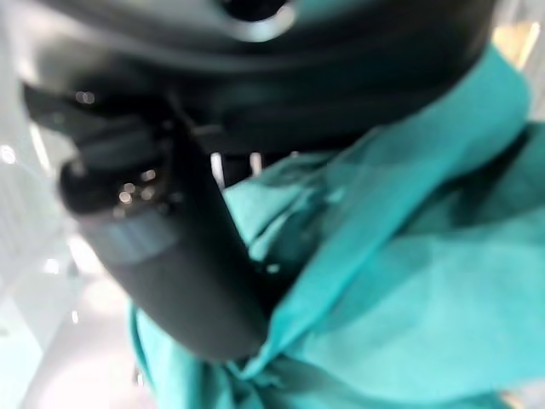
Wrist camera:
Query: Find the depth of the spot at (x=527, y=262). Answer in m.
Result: Looks like 0.066 m.
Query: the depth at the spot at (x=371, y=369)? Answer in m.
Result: 0.076 m, roughly.
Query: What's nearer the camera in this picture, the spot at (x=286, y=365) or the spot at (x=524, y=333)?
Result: Should be the spot at (x=524, y=333).
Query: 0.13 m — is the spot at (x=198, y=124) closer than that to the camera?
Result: Yes
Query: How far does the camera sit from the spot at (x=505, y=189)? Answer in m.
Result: I'd estimate 0.071 m.
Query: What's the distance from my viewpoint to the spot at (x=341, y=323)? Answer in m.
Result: Around 0.077 m.
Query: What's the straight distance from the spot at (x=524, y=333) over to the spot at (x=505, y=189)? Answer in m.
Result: ~0.038 m
